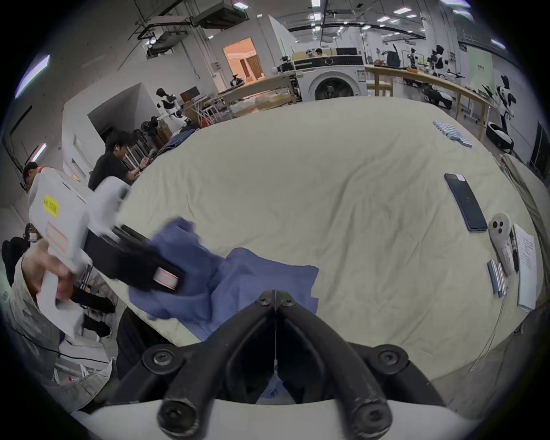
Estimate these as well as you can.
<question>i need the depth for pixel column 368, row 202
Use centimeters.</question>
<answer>28.2 cm</answer>
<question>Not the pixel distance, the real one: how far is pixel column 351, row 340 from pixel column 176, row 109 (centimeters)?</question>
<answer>448.0 cm</answer>
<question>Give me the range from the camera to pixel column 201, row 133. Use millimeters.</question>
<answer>959 mm</answer>
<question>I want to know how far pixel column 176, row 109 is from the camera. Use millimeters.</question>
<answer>2773 mm</answer>
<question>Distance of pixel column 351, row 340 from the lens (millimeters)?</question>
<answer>165 mm</answer>
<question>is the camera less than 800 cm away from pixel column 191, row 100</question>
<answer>Yes</answer>
